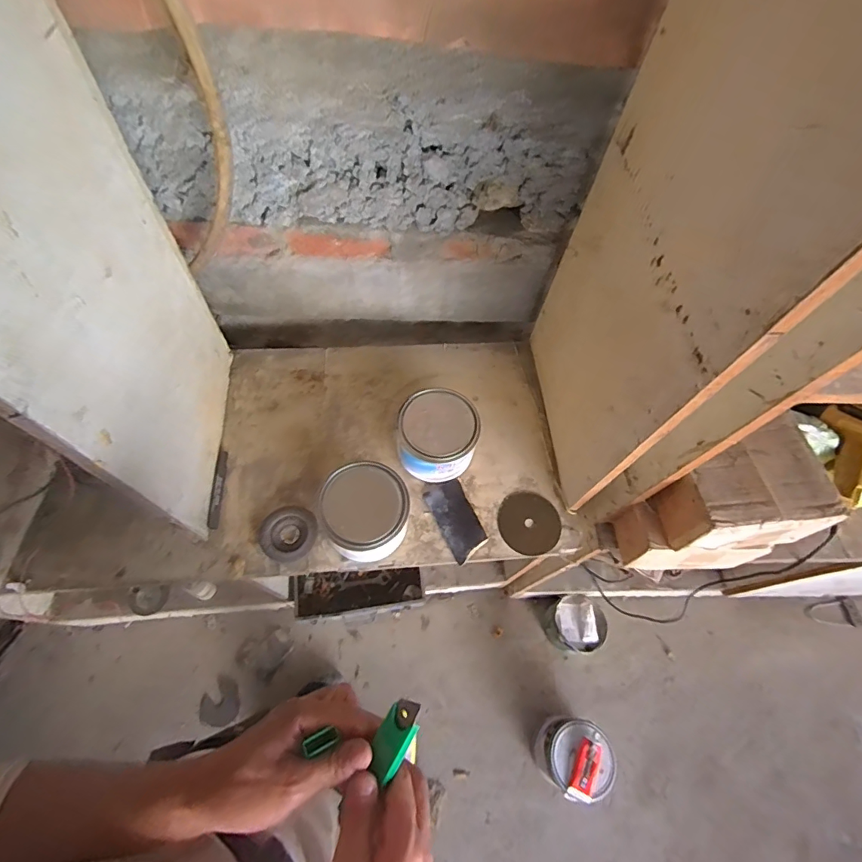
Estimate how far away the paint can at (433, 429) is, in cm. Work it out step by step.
Edges: (437, 387), (437, 483)
Real span ≈ 16.1 cm
Apparent span = 483 − 387 = 96 px
Focal length ≈ 460 px
Depth = focal length × real span / apparent span = 460 × 16.1 / 96 = 77.1 cm
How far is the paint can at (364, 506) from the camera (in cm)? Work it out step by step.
Edges: (363, 461), (363, 563)
Real span ≈ 15.6 cm
Apparent span = 563 − 461 = 102 px
Depth = focal length × real span / apparent span = 460 × 15.6 / 102 = 70.4 cm
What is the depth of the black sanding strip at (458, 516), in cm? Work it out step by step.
Edges: (427, 484), (466, 560)
Real span ≈ 14.2 cm
Apparent span = √((466 − 427)² + (560 − 484)²) = 85 px
Depth = focal length × real span / apparent span = 460 × 14.2 / 85 = 76.8 cm
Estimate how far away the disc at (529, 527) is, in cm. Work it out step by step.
Edges: (496, 523), (561, 523)
Real span ≈ 10.9 cm
Apparent span = 561 − 496 = 65 px
Depth = focal length × real span / apparent span = 460 × 10.9 / 65 = 77.1 cm
